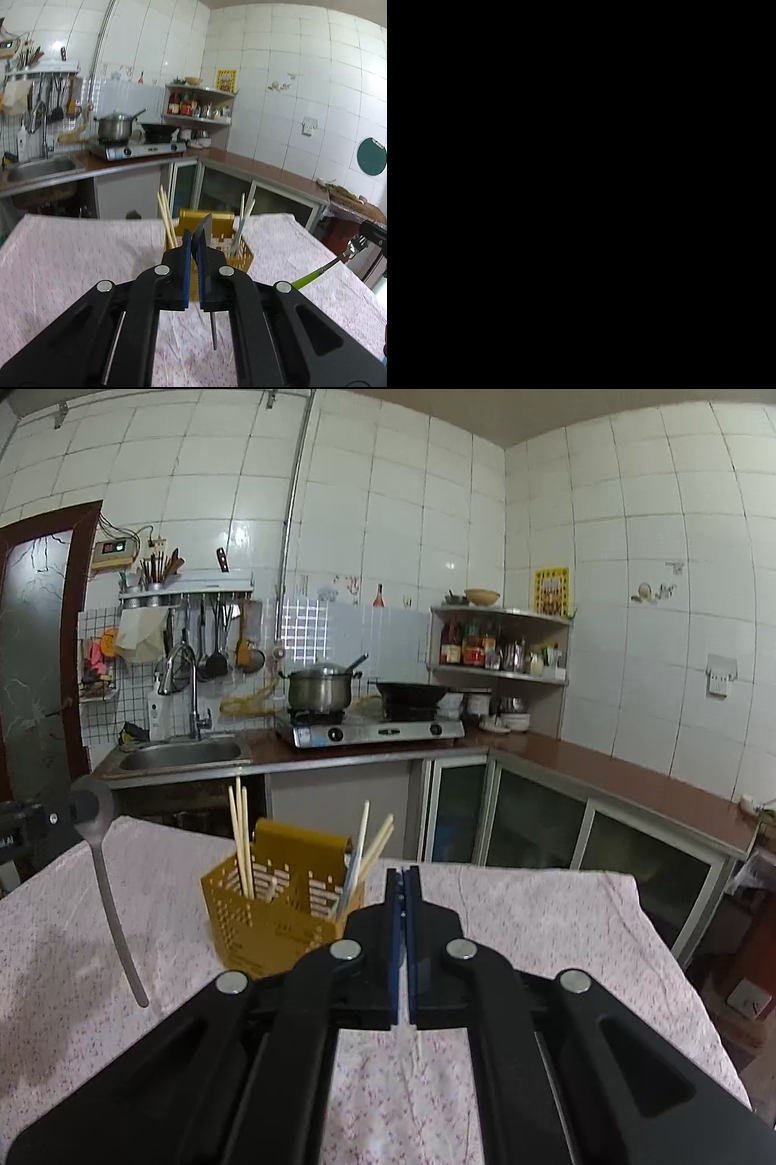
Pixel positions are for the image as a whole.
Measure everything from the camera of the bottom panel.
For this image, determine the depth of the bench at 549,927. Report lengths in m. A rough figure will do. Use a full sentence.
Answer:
The bench at 549,927 is at a depth of 0.46 meters.
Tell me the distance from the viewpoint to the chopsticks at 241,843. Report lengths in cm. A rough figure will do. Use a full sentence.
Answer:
The distance between the lens and the chopsticks at 241,843 is 38 centimeters.
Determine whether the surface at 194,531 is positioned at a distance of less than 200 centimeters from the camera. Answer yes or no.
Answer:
yes
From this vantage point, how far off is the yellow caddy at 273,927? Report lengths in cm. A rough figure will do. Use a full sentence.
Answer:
The estimated depth of the yellow caddy at 273,927 from the camera is 31 centimeters.
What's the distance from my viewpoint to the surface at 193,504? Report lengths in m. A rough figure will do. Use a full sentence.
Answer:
The surface at 193,504 lies at roughly 1.12 meters from the camera.
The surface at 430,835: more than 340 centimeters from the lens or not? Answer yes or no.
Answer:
no
